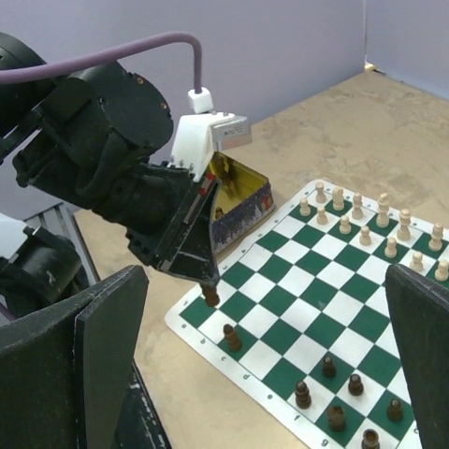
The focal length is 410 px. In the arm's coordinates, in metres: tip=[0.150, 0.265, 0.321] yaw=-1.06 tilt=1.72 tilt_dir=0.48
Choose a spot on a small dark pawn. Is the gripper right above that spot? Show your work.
Small dark pawn: pixel (354, 383)
Spot straight below the gripper: below the picture
Offset right in the picture ≈ 0.036 m
Offset up in the picture ≈ 0.098 m
Picture right, in the arm's axes = (cos(yaw), sin(yaw)) = (cos(-1.06), sin(-1.06)) = (0.489, -0.872)
Picture up, in the arm's axes = (-sin(yaw), cos(yaw)) = (0.872, 0.489)
Move = offset right · picture right + offset up · picture up = 0.036 · (0.489, -0.872) + 0.098 · (0.872, 0.489) = (0.103, 0.017) m
Goal = tip + move = (0.150, 0.265) + (0.103, 0.017) = (0.253, 0.282) m
Length of the move = √(0.103² + 0.017²) = 0.104 m
Lined up (within 0.02 m)? 0.104 ≥ 0.02, so no
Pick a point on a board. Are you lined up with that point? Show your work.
Board: pixel (304, 308)
Spot straight below the gripper: below the picture
Offset right in the picture ≈ -0.009 m
Offset up in the picture ≈ 0.208 m
Picture right, in the arm's axes = (cos(yaw), sin(yaw)) = (cos(-1.06), sin(-1.06)) = (0.489, -0.872)
Picture up, in the arm's axes = (-sin(yaw), cos(yaw)) = (0.872, 0.489)
Move = offset right · picture right + offset up · picture up = -0.009 · (0.489, -0.872) + 0.208 · (0.872, 0.489) = (0.177, 0.110) m
Goal = tip + move = (0.150, 0.265) + (0.177, 0.110) = (0.327, 0.375) m
Length of the move = √(0.177² + 0.110²) = 0.208 m
Lined up (within 0.02 m)? 0.208 ≥ 0.02, so no
